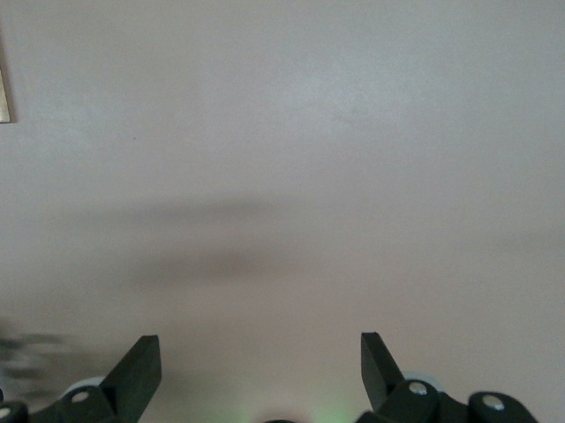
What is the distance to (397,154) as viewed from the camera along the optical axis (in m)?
0.527

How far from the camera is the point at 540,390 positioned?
2.005 feet

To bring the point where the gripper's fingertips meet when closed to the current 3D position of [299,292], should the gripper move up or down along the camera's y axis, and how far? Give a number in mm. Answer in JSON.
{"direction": "down", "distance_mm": 73}

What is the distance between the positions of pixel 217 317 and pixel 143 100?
0.369 m

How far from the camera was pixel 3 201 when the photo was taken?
54.1cm

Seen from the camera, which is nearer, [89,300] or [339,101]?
[339,101]

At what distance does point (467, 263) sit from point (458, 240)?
4.5 centimetres

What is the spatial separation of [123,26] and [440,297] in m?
0.653

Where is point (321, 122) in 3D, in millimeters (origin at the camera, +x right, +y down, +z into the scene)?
(56, -138, 518)

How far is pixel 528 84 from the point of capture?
1.659ft

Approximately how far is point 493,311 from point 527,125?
0.310 meters

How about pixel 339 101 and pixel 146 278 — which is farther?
pixel 146 278

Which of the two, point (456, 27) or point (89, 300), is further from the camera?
point (89, 300)

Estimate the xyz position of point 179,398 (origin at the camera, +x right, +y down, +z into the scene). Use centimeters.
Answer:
(-19.0, 33.8, 61.5)

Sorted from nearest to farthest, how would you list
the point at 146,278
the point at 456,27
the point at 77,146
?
the point at 456,27, the point at 77,146, the point at 146,278

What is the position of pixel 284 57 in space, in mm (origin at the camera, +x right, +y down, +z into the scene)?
(0, -228, 499)

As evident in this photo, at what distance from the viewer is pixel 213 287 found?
571mm

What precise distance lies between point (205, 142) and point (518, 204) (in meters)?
0.506

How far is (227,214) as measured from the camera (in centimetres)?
54.6

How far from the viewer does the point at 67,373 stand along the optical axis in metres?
0.604

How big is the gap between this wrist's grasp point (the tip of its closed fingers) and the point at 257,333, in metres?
0.452

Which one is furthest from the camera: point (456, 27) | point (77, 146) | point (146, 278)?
point (146, 278)

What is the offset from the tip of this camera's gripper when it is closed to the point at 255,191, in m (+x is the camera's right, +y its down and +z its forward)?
(-0.035, -0.093, 0.375)

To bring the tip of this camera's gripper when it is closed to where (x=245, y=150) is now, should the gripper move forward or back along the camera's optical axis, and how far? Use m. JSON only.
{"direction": "forward", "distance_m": 0.362}

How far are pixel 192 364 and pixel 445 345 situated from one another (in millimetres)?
446

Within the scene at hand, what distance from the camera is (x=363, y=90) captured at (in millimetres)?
508

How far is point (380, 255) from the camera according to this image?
0.560m
